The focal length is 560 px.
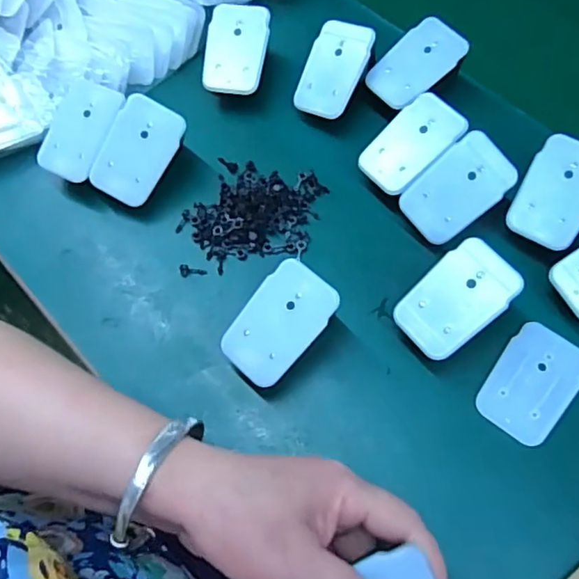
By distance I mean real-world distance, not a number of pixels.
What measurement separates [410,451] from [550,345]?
10.8cm

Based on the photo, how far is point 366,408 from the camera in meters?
0.332

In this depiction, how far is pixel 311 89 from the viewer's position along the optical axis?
0.406 m

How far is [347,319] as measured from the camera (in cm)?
35.5

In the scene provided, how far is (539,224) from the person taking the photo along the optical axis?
0.343m

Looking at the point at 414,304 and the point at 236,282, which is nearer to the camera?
the point at 414,304

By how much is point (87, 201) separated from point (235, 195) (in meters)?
0.108

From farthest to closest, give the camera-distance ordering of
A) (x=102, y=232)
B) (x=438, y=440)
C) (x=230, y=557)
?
(x=102, y=232) > (x=438, y=440) > (x=230, y=557)

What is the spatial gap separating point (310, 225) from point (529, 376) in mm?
173

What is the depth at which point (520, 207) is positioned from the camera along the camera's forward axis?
1.137ft

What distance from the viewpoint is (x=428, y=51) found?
1.293ft

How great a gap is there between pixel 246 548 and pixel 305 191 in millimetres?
244

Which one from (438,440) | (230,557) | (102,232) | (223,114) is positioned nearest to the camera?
(230,557)

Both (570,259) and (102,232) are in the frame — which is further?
(102,232)

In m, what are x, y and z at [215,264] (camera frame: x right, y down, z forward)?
(-0.050, -0.017, 0.379)

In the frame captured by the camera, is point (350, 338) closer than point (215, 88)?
Yes

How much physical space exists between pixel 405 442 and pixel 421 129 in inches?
8.00

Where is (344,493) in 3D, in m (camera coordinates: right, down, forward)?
(0.025, 0.092, 0.250)

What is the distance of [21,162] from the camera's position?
0.425 metres

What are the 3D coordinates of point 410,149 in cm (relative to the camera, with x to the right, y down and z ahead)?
(8.1, -9.3, 36.8)

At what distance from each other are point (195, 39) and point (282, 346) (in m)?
0.276

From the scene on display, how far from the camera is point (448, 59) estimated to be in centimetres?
38.7

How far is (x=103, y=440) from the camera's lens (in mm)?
256
